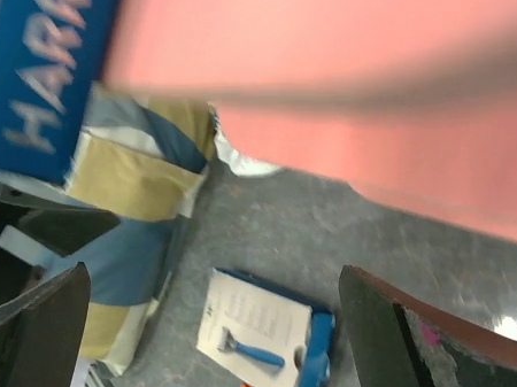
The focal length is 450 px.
<question>With respect to the white box located at 262,334, where is the blue box located at 44,53 in depth from the camera: closer or farther?</question>
<answer>Closer</answer>
<question>The white box located at 262,334 is the destination. Which way should the blue box located at 44,53 be pushed: left or right?</question>
<answer>Right</answer>
<question>If the robot picked up the white box located at 262,334 and carried it over to the blue box located at 44,53, would it move up or down in the image?</question>
<answer>Up</answer>
